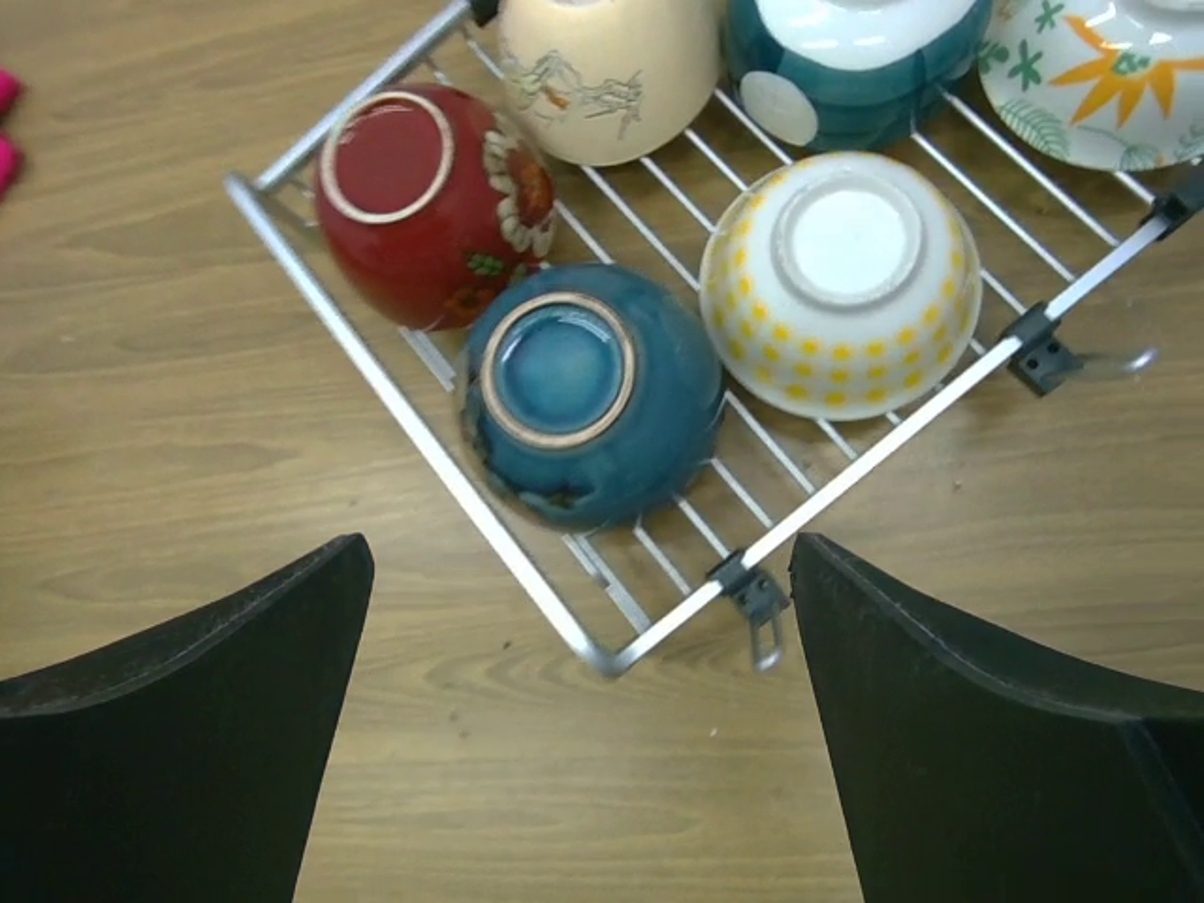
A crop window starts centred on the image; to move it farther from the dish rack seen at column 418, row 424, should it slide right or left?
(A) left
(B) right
(B) right
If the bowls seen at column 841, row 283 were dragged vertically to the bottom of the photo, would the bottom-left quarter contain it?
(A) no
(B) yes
(A) no
